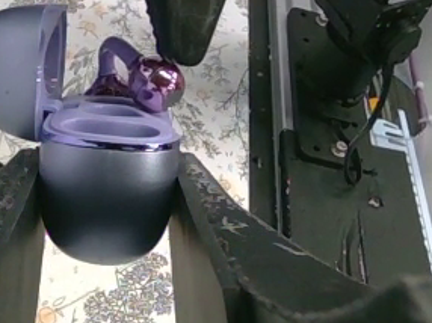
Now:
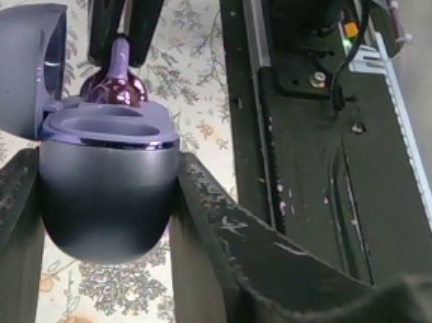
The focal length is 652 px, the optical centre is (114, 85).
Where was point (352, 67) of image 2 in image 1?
[374, 140]
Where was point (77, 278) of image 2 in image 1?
[81, 316]
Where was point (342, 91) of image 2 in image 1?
[360, 161]
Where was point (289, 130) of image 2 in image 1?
[306, 196]
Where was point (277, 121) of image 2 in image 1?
[294, 185]
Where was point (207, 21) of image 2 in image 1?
[235, 78]
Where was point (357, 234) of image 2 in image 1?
hidden
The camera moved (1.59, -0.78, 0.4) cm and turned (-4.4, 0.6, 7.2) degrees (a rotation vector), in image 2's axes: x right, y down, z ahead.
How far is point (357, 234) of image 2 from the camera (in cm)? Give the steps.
Same point in image 1: hidden, so can't triangulate
Estimated depth ≈ 49.0 cm
